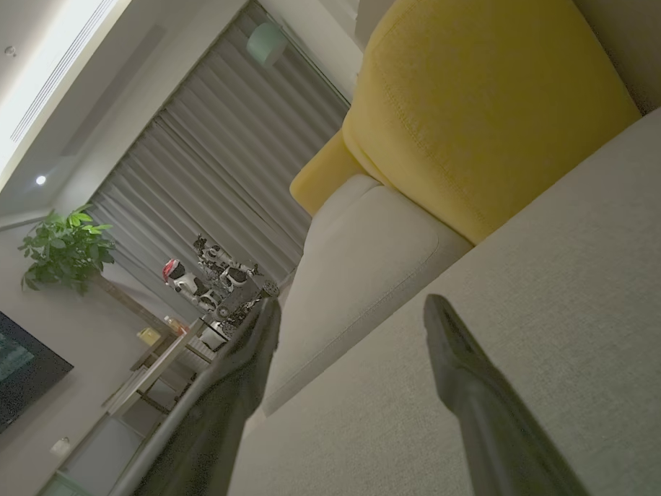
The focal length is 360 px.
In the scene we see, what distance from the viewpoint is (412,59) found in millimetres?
516

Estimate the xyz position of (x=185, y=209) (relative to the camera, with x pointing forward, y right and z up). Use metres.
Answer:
(3.956, -1.555, 0.404)

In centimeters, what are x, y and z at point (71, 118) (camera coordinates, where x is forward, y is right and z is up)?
(325.3, -226.3, 112.4)

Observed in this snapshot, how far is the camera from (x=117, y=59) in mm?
3194

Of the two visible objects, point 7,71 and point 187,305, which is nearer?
point 7,71

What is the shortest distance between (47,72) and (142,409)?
8.582ft

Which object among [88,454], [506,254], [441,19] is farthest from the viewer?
[88,454]

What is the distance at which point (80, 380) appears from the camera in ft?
8.89

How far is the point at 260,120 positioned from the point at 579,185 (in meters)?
3.68

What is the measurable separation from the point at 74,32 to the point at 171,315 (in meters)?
2.69

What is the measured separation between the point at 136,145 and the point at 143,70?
2.367 feet

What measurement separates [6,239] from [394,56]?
3999 millimetres

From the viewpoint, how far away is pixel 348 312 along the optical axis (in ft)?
2.30

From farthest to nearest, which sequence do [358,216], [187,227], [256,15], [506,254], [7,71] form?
[187,227] > [256,15] > [7,71] > [358,216] > [506,254]

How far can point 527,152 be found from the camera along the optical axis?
0.53m

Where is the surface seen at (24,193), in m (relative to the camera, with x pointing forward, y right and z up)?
(3.463, -2.884, 0.509)

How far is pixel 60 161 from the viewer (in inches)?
140.64

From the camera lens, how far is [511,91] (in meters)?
0.51

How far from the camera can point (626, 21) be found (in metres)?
0.47

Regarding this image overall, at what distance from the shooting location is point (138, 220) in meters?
4.00

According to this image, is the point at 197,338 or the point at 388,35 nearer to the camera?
the point at 388,35

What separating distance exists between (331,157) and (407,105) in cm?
240.7

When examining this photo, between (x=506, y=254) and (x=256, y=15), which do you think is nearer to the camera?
(x=506, y=254)
